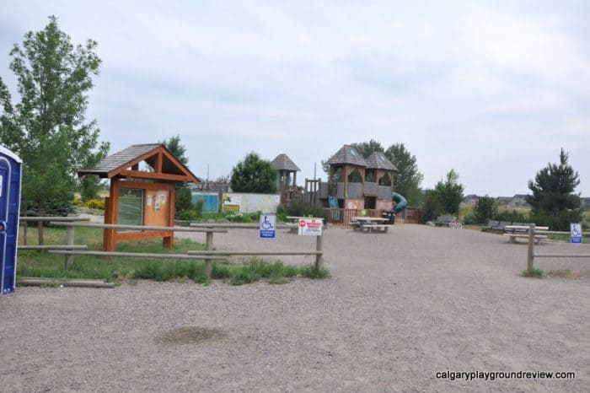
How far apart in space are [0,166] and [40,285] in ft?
7.05

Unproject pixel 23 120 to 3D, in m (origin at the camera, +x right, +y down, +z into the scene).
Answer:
(-6.70, -1.88, 11.95)

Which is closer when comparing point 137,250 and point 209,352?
point 209,352

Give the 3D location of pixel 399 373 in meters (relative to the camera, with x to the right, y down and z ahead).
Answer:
(1.01, 1.72, 4.72)

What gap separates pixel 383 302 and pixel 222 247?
810 cm

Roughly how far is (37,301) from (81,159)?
20.4 feet

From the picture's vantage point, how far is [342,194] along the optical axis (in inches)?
1356

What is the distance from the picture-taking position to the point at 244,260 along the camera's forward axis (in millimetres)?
12273

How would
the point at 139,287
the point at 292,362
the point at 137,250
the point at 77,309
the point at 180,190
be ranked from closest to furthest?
the point at 292,362 < the point at 77,309 < the point at 139,287 < the point at 137,250 < the point at 180,190

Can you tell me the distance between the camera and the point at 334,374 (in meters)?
4.65

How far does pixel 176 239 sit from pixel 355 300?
11.3 m

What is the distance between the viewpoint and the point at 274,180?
40500mm

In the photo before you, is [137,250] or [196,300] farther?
[137,250]

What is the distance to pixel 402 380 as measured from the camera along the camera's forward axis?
4535mm

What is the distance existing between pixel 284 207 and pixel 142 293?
27.2 metres

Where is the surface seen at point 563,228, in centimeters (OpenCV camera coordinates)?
(1629, 197, 2942)

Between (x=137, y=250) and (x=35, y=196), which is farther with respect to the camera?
(x=137, y=250)

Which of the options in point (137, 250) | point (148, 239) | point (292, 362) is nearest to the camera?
point (292, 362)

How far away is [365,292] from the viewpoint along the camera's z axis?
861cm

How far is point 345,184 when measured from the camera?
34281mm

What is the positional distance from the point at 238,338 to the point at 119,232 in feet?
25.5

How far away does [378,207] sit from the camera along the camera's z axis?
3628cm

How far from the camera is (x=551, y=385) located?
4535 millimetres
